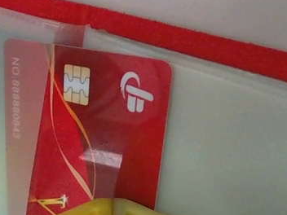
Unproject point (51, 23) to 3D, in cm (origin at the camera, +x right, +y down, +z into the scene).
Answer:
(-2.8, -2.6, 9.5)

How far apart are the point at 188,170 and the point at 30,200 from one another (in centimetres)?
5.8

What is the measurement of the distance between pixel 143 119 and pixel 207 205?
31mm

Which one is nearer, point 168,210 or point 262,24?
point 262,24

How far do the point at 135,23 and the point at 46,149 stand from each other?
0.165 feet

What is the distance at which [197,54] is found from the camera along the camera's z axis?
8.5 centimetres

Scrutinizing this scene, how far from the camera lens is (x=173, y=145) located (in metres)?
0.095

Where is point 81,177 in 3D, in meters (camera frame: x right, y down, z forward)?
(-0.020, 0.022, 0.101)

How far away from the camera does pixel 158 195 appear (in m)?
0.101

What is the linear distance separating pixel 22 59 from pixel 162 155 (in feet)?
0.177

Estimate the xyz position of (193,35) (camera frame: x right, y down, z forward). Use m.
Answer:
(0.013, -0.019, 0.084)

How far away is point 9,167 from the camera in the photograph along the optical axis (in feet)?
0.372

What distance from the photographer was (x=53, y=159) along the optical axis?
0.339 feet

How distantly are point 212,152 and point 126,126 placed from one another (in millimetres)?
25

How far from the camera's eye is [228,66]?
0.275 ft

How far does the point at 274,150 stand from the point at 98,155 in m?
0.049

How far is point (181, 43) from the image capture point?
0.280ft

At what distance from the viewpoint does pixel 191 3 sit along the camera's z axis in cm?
8.4

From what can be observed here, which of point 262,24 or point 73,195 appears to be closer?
point 262,24

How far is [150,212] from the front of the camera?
0.083 meters
